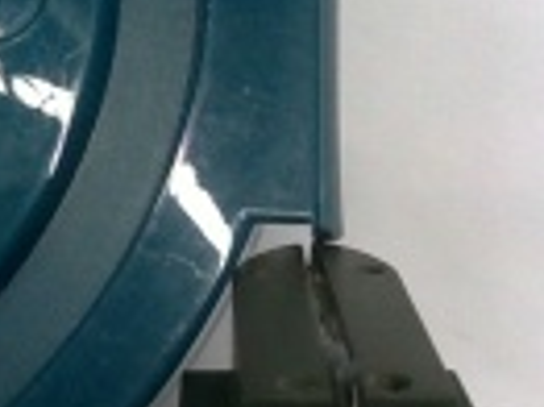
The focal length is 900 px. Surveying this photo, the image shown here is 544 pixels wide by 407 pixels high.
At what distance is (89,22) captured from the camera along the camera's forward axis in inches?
4.68

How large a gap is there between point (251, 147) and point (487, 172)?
0.220ft

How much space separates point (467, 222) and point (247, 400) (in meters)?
0.09

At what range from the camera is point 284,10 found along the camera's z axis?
118 millimetres

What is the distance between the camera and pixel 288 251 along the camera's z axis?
0.12 meters

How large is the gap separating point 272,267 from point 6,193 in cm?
3.5

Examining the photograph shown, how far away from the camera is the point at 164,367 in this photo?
102mm

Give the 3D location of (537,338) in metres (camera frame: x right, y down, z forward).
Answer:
(0.046, 0.024, 0.157)

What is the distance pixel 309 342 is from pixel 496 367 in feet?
0.25

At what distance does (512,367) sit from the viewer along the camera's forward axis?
0.15 m

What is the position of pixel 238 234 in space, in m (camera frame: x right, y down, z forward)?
(-0.004, 0.004, 0.107)

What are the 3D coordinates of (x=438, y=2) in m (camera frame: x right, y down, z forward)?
(0.031, -0.037, 0.172)

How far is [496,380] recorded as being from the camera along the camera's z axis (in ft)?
0.51

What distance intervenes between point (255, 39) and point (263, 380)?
0.05 meters

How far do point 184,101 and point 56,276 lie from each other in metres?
0.03

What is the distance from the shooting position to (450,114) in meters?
0.17

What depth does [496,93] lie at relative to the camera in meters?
0.17

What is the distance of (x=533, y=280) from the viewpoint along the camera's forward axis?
0.16 m
